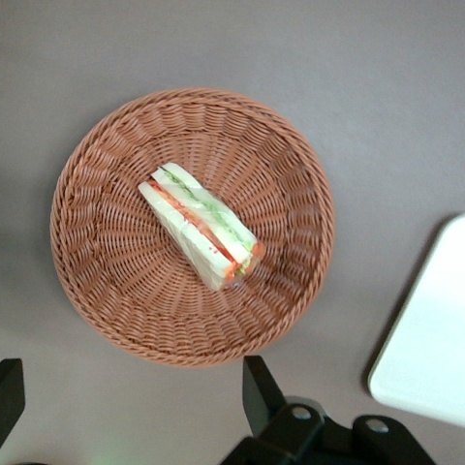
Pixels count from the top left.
Q1. Would the basket at (127, 278) slide through a gap that the sandwich only barely fits through?
A1. no

Q2. Would the basket at (127, 278) mostly fit inside a crop of the image's left half?
A2. yes

Q3. Should I tell someone to clear more table space for the sandwich than for the basket at (127, 278)?
A3. no

Q4. Pushing the basket at (127, 278) leftward: does that bring it nearer the image centre?
A4. no

